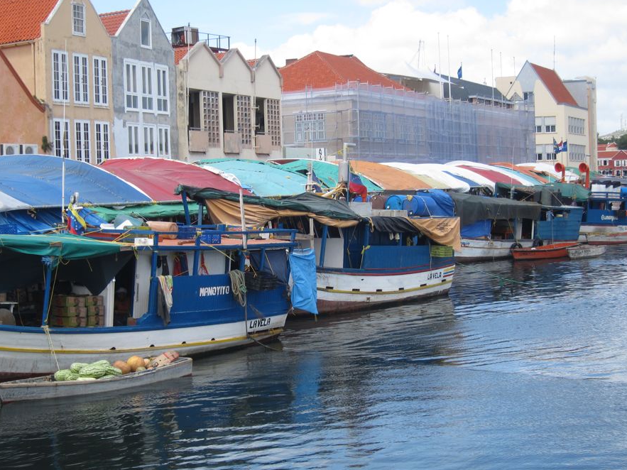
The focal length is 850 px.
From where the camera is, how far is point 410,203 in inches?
1421

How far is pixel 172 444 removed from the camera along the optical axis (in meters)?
15.3

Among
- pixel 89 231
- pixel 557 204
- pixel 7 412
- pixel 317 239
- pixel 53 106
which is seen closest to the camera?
pixel 7 412

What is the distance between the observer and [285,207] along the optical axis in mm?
27184

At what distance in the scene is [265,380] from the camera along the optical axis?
19.9 meters

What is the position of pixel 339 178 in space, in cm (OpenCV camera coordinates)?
(98, -210, 3178)

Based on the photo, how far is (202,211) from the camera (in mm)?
27756

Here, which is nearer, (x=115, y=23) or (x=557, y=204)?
(x=115, y=23)

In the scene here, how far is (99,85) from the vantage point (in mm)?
38510

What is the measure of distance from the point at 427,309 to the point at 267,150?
69.0 ft

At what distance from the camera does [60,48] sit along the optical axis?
36411mm

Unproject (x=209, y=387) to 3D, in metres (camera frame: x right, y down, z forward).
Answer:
(-2.34, 3.43, 19.10)

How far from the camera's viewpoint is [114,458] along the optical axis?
1456 cm

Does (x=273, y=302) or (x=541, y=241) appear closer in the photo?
(x=273, y=302)

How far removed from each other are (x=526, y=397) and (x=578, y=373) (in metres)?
2.79

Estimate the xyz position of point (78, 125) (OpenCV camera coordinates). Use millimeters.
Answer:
(-10331, -4822, 37404)

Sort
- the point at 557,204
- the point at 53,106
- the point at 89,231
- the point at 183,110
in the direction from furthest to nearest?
the point at 557,204
the point at 183,110
the point at 53,106
the point at 89,231

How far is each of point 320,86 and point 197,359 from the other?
43618 millimetres

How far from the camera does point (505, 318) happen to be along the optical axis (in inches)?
1129

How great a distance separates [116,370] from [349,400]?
201 inches

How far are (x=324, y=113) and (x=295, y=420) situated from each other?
153 ft

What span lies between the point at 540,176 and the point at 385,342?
52642 millimetres

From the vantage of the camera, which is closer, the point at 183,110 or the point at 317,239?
the point at 317,239
